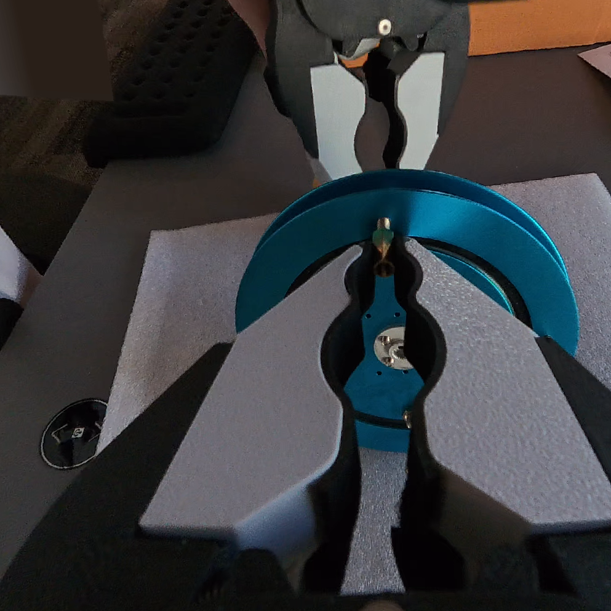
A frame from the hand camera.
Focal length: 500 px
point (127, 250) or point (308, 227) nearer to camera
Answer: point (308, 227)
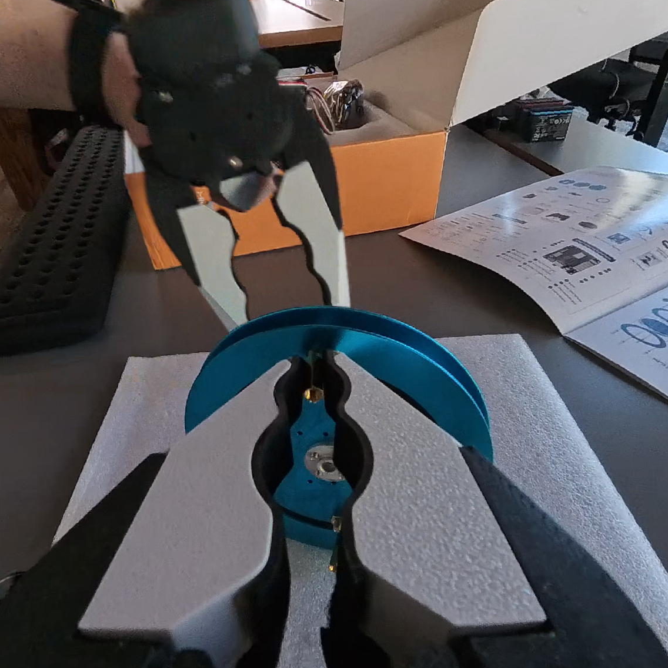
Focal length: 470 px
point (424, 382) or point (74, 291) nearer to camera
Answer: point (424, 382)
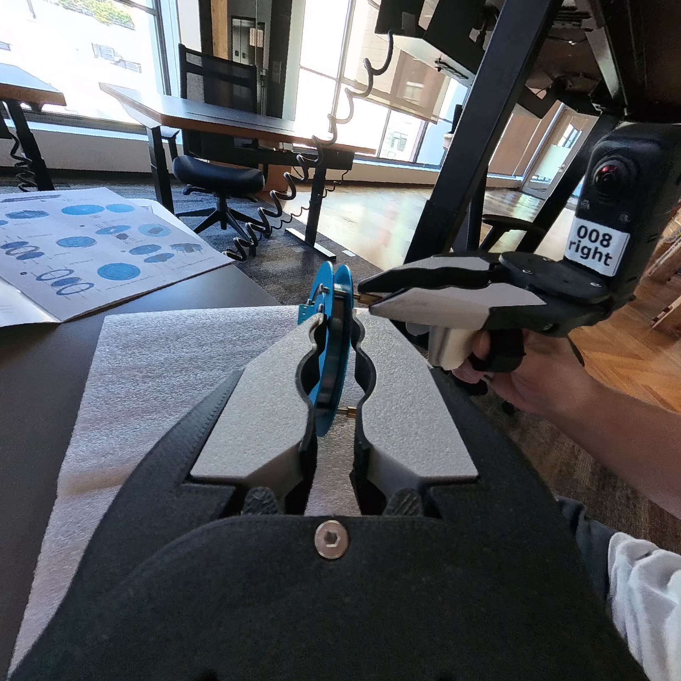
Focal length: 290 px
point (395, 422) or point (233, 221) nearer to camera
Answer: point (395, 422)
